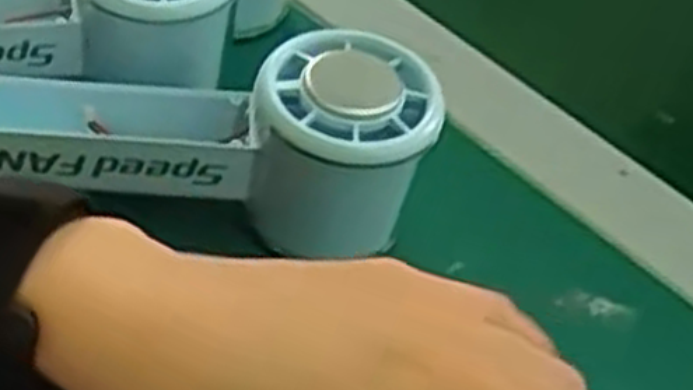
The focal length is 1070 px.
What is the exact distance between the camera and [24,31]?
363 mm

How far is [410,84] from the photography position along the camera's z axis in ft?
1.141

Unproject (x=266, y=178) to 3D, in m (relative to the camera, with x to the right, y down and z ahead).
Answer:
(-0.026, -0.005, 0.342)

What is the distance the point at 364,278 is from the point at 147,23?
15.0 centimetres

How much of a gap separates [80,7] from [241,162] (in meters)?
0.081

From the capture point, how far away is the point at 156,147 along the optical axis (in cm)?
33.2

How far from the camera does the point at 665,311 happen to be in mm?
372

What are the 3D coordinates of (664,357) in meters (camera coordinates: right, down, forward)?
(0.099, 0.052, 0.360)

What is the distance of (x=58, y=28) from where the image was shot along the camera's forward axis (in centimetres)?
36.4

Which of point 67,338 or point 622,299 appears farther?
point 622,299

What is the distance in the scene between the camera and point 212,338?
8.75 inches

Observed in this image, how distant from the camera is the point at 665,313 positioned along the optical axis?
370mm

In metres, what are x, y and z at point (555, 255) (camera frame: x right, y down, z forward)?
(0.070, 0.021, 0.389)

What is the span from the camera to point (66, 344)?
219 millimetres

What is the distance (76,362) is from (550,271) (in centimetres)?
21.0

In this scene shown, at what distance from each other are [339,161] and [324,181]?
13 millimetres

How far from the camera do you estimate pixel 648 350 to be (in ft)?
1.189

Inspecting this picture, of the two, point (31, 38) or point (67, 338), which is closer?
point (67, 338)

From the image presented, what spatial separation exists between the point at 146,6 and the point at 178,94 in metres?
0.031

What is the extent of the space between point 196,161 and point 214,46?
6.7cm

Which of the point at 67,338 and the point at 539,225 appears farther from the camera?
the point at 539,225
